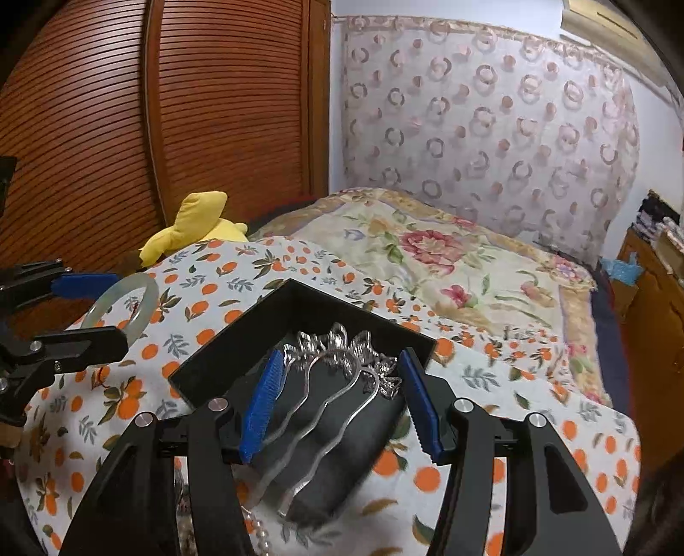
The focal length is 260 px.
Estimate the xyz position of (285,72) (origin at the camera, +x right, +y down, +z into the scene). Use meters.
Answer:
(-0.230, -0.903, 0.810)

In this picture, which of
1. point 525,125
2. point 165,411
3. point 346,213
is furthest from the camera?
point 525,125

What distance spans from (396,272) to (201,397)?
2.340 feet

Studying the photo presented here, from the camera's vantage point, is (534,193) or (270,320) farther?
(534,193)

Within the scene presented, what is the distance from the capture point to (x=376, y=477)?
5.54 inches

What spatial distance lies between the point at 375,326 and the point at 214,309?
18.3 cm

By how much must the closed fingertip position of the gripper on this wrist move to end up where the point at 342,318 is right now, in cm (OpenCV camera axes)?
(0.0, -1.4, 6.8)

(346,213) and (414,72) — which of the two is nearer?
(346,213)

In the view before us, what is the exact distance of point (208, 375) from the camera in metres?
0.163

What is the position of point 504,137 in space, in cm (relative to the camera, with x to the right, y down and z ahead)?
(109.6, -101.4, 129.0)

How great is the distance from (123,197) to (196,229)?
0.361m

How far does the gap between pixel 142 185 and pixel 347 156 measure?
178.3 cm

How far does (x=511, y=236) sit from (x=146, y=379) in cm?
209.1

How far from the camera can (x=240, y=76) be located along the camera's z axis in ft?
2.172

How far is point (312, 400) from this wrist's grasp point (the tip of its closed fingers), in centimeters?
7.6

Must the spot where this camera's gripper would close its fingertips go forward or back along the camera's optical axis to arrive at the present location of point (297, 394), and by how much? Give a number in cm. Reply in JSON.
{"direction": "forward", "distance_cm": 5.9}

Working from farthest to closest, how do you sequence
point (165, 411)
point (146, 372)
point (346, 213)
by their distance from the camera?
point (346, 213)
point (146, 372)
point (165, 411)

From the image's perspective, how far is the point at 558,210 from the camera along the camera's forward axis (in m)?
1.299

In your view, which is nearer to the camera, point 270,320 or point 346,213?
point 270,320

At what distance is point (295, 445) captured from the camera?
156 millimetres

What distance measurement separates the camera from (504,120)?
48.27 inches

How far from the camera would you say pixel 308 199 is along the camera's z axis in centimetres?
121.8

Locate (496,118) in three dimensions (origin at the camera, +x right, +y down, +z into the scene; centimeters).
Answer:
(104.0, -113.4, 124.7)

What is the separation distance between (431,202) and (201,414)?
2.064 meters

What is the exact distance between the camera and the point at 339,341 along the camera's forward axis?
128 mm

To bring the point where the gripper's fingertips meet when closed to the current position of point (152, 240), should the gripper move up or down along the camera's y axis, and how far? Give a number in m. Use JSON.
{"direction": "up", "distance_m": 0.137}

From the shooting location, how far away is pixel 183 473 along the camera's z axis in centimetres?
12.8
